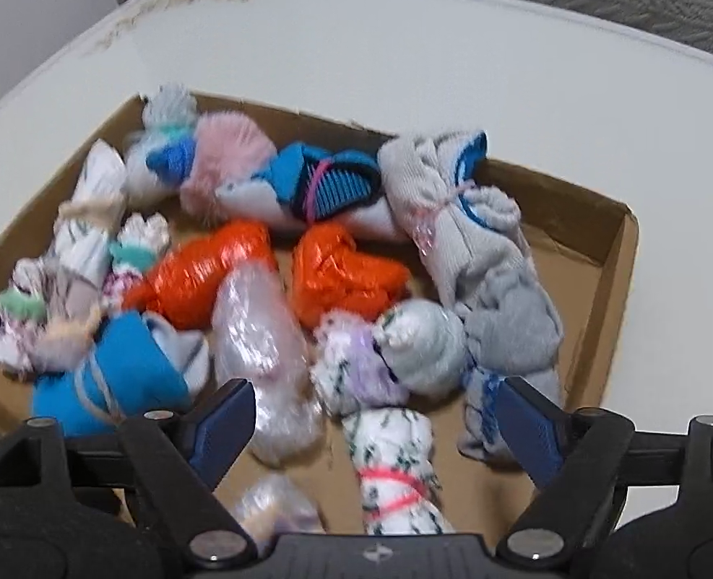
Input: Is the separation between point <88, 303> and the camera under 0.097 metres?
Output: no
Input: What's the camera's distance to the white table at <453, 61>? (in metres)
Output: 0.337
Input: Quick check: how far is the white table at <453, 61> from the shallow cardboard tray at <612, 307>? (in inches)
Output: 9.1
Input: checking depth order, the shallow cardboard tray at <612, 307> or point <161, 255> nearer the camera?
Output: shallow cardboard tray at <612, 307>
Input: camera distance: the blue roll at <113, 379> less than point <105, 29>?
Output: yes
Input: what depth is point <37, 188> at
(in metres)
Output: 0.332
